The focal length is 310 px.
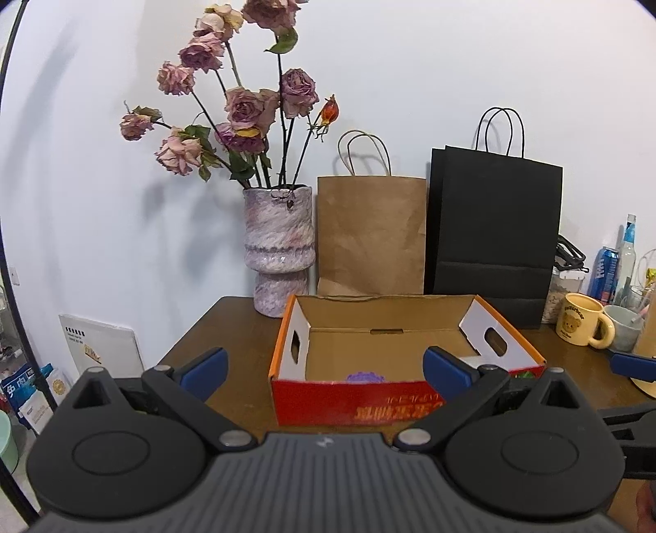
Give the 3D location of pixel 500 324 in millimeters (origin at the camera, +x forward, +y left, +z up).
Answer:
(412, -268, -78)

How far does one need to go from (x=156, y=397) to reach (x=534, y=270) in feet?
1.98

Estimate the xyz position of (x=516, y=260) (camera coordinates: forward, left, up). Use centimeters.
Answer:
(48.5, -35.0, 2.4)

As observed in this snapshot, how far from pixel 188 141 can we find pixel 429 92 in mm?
458

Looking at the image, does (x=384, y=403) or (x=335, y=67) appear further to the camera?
(x=335, y=67)

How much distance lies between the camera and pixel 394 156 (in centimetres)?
56.1

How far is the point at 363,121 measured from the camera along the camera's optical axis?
1.792 feet

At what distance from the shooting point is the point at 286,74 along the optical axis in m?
0.37

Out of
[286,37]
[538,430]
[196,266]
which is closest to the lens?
[538,430]

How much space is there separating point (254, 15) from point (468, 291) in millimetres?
539

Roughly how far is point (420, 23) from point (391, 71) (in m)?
0.15

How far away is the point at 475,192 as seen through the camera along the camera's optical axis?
0.47 m

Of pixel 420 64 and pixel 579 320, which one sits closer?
pixel 579 320

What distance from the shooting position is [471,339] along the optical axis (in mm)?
473

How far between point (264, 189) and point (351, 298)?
0.752 feet

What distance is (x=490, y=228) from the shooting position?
47.8 centimetres

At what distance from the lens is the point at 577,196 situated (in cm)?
52.8

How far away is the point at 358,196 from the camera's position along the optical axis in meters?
0.55

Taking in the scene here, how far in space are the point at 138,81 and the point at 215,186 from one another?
1.239 ft

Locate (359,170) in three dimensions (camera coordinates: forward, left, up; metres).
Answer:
(0.579, -0.065, 0.203)

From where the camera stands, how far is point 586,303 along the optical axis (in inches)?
18.37

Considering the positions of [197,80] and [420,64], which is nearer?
[420,64]

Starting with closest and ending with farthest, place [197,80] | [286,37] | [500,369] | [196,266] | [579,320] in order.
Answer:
[500,369], [286,37], [579,320], [197,80], [196,266]
